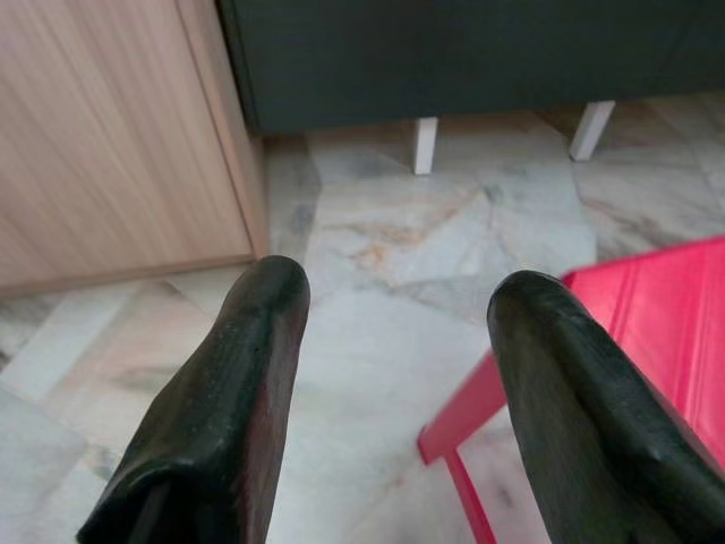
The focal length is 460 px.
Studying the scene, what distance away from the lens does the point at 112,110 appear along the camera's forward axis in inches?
22.35

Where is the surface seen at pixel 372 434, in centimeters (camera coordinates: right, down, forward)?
(0.9, 25.7, 72.5)

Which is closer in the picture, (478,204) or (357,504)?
(357,504)

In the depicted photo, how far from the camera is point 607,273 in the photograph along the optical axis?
36.0cm

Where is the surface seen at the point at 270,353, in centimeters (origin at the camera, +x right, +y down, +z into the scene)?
(-1.4, 1.2, 6.9)

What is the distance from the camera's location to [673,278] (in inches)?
14.02

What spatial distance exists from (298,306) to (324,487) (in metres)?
0.663

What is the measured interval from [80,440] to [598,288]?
2.528ft

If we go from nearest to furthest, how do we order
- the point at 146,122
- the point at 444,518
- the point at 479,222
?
the point at 146,122, the point at 444,518, the point at 479,222

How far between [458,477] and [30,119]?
0.693m

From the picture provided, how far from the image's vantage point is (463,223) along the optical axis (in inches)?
39.55

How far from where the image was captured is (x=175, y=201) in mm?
697

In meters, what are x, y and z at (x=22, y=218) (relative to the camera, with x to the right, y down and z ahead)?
(-0.512, -0.081, 0.676)

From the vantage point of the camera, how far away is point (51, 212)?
0.676 m

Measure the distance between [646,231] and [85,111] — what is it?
1.048m

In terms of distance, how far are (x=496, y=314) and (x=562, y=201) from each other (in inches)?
41.16

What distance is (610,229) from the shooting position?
990 mm

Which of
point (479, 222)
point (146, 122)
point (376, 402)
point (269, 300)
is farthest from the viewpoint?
point (479, 222)

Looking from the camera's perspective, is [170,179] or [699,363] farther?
[170,179]

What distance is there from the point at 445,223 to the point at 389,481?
1.783 feet

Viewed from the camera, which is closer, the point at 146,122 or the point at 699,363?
the point at 699,363

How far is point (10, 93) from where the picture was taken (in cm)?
53.3

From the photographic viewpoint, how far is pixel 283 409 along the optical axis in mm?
80
